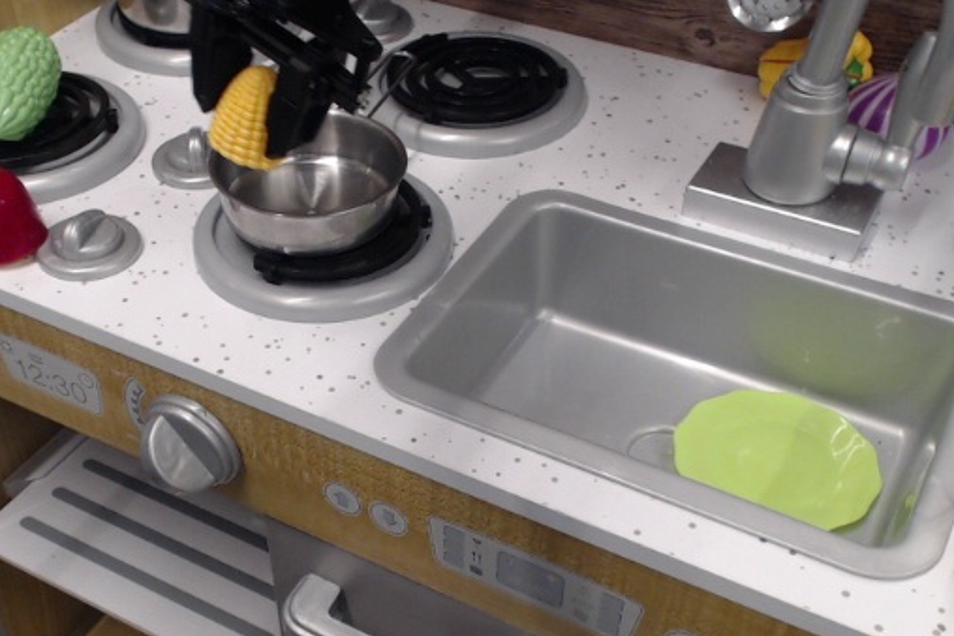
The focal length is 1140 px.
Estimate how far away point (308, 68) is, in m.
0.47
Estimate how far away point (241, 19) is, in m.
0.48
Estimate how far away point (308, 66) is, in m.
0.47
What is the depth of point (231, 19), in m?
0.48
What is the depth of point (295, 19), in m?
0.46
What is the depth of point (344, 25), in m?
0.46
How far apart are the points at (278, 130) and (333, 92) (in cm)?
3.3
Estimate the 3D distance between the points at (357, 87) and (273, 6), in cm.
4.5
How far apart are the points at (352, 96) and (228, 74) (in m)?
0.07
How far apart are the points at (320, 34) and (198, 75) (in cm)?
7.2
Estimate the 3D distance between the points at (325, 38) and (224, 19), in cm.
5.4
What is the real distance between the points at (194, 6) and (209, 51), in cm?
1.9
